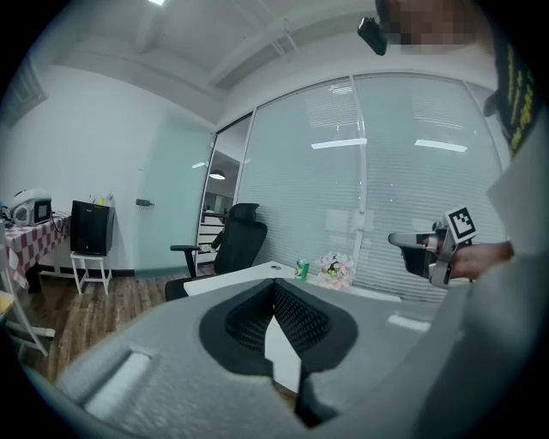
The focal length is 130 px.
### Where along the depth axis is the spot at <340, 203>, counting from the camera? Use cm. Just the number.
75.2

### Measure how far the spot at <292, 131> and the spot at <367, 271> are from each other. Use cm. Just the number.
119.5

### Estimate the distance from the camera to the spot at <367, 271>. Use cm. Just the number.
61.4

